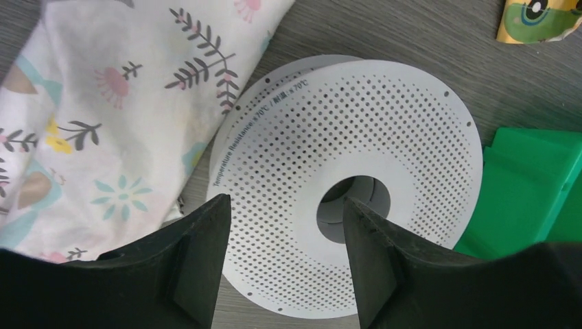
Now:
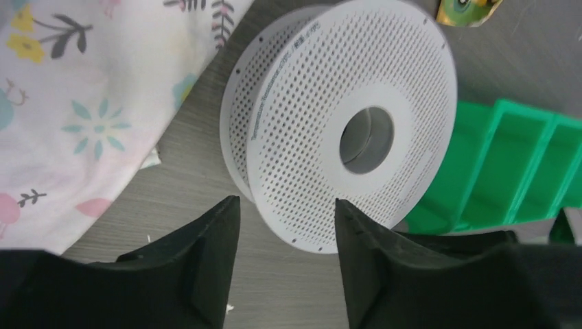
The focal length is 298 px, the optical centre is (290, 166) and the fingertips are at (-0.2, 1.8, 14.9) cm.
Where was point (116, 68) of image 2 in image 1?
[128, 149]
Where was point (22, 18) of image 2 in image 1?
[51, 125]
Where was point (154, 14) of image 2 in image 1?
[157, 97]
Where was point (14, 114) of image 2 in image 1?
[61, 189]
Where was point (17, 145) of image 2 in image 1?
[65, 213]
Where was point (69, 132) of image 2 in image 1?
[97, 204]
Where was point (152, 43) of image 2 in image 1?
[159, 122]
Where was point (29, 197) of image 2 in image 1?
[75, 253]
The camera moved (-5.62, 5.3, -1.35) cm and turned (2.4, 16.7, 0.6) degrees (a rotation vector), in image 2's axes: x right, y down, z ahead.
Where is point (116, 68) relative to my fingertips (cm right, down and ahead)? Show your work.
In image 1: (128, 149)
Lens distortion: small
Corrected for the turn = (128, 149) rotated by (-2.4, -16.7, -0.6) degrees = (-10, 162)
Parallax in x = -10 − 116 = -126 px
Pixels from centre = -10 − 290 = -300 px
Depth = (focal length × move right − pixels from centre × move ahead) / parallax = (298 × (-5.62) − (-300) × (-1.35)) / (-126) = (-1674.76 − 405) / (-126) = -2079.76 / (-126) = 16.5 cm
Right of the camera ≈ -9.8 cm
Down from the camera ≈ -5.5 cm
Offset = (right, down, depth) − fingertips = (-9.8, -5.5, 16.5) − (-0.2, 1.8, 14.9) = (-9.6, -7.3, 1.6) cm
Is that point where the fingertips would close? no
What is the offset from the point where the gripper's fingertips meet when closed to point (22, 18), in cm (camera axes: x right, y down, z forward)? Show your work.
In image 1: (51, 125)
Lens distortion: small
Corrected for the turn = (51, 125) rotated by (-2.4, -16.7, -0.6) degrees = (-141, 129)
Parallax in x = -141 − 22 = -163 px
Pixels from centre = -141 − 290 = -431 px
Depth = (focal length × move right − pixels from centre × move ahead) / parallax = (298 × (-5.62) − (-431) × (-1.35)) / (-163) = (-1674.76 − 581.85) / (-163) = -2256.61 / (-163) = 13.8 cm
Right of the camera ≈ -12.6 cm
Down from the camera ≈ -7.0 cm
Offset = (right, down, depth) − fingertips = (-12.6, -7.0, 13.8) − (-0.2, 1.8, 14.9) = (-12.4, -8.8, -1.1) cm
Is that point where the fingertips would close? no
